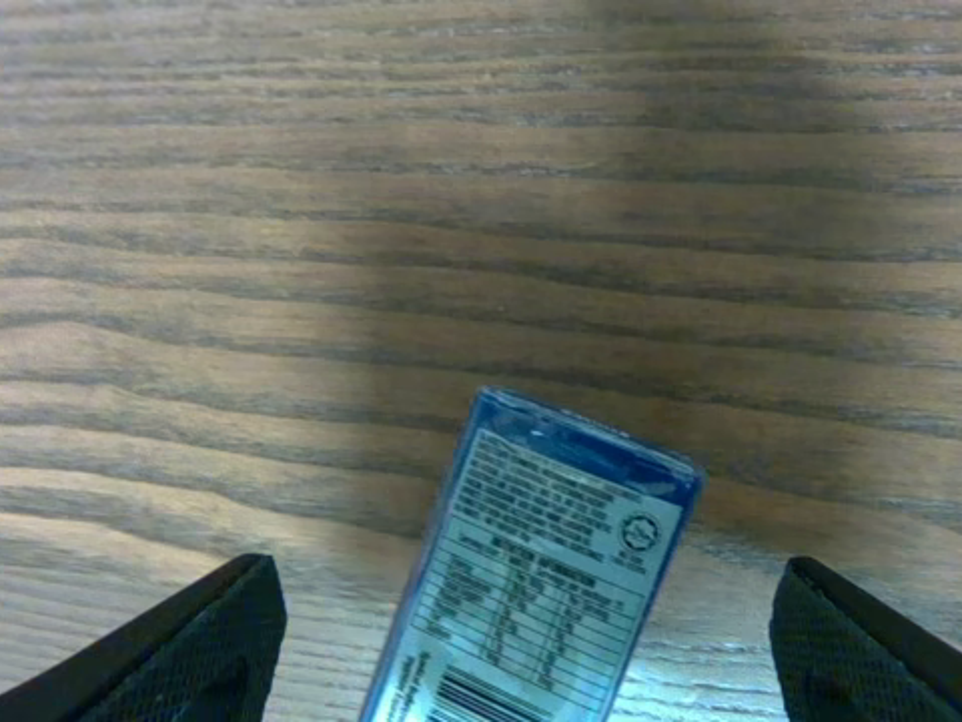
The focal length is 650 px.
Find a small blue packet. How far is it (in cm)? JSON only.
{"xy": [568, 498], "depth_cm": 10.2}
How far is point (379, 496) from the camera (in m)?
0.132
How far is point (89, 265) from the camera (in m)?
0.145
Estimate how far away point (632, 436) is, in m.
0.124
